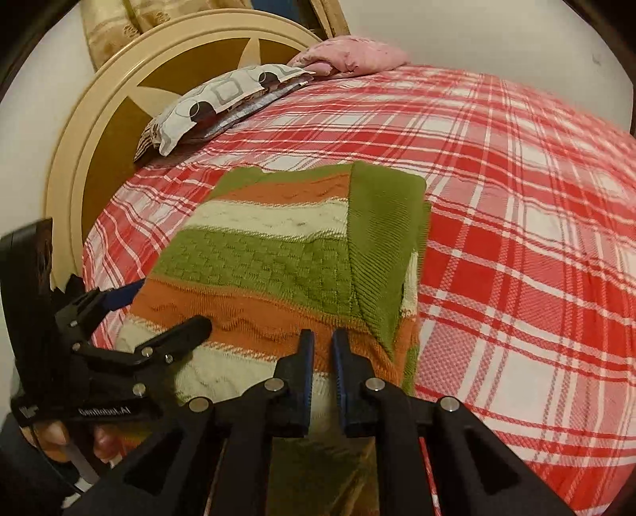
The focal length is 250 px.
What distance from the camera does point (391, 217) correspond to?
15.0 centimetres

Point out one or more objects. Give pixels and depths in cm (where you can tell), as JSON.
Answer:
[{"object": "pink cloth", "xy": [350, 54]}, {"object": "patterned pillow", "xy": [223, 99], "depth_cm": 49.9}, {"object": "round headboard", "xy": [119, 99]}, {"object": "knit sweater", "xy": [258, 262], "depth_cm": 15.2}, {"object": "red plaid bedsheet", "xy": [537, 238]}]

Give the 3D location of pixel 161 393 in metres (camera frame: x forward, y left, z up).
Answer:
(0.095, 0.083, -0.062)

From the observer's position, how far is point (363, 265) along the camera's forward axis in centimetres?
12.9

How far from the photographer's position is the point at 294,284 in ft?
0.447

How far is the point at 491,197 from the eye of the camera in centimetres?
19.3

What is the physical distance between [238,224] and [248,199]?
0.037 metres

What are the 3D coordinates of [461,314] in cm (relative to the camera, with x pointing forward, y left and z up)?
(14.2, -9.3, -2.7)

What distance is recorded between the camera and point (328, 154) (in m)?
0.315

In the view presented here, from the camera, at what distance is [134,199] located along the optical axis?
0.521m

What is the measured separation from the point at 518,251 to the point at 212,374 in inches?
9.38

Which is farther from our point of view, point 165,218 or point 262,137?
point 262,137

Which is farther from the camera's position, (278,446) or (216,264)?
(216,264)

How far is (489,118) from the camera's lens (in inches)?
11.33

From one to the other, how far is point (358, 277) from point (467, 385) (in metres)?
0.093

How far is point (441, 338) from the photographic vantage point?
13.6 centimetres

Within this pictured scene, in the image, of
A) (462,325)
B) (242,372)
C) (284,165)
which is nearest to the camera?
(242,372)

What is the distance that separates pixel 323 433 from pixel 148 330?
130 millimetres
